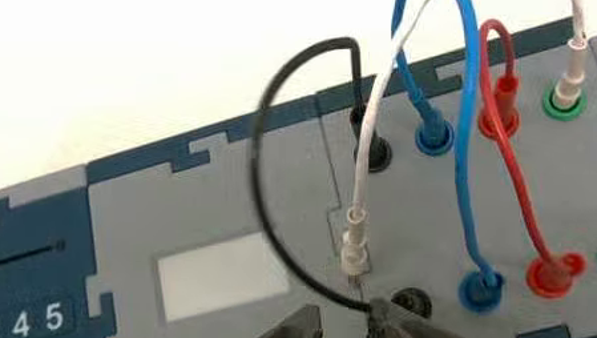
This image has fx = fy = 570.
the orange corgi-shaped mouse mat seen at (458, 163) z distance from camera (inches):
Not visible
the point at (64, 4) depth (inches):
14.2
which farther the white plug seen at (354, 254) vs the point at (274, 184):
point at (274, 184)
